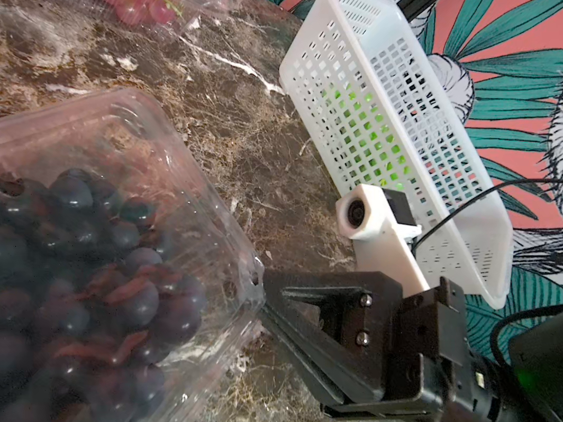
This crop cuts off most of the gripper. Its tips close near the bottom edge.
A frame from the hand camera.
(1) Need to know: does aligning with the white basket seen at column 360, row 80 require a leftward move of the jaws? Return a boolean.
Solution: False
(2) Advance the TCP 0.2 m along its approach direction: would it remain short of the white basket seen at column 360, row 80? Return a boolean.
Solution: True
